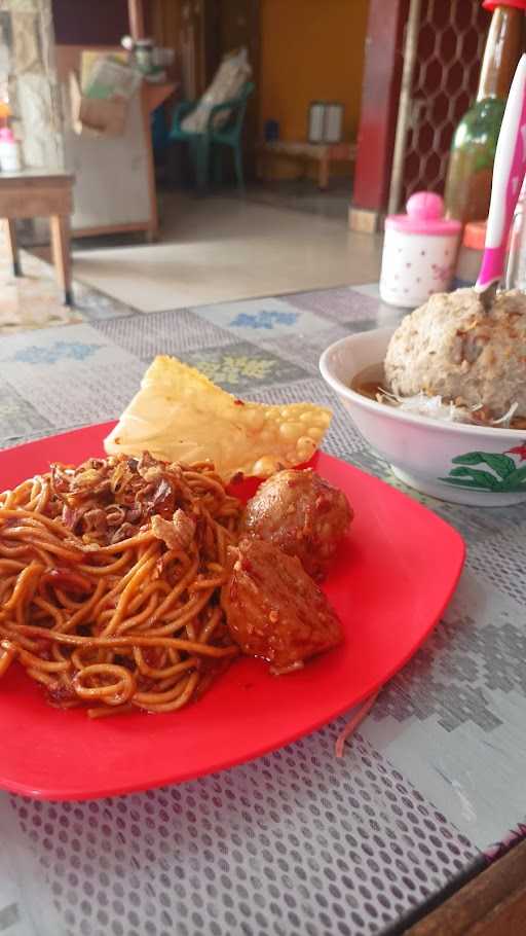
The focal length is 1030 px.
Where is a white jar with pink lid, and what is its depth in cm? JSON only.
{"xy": [418, 252], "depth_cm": 76.6}
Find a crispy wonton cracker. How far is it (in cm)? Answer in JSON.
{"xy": [214, 426], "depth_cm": 48.6}
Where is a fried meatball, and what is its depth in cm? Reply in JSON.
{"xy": [275, 607], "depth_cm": 39.6}
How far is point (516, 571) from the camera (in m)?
0.454
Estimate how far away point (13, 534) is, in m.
0.420
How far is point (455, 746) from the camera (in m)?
0.391
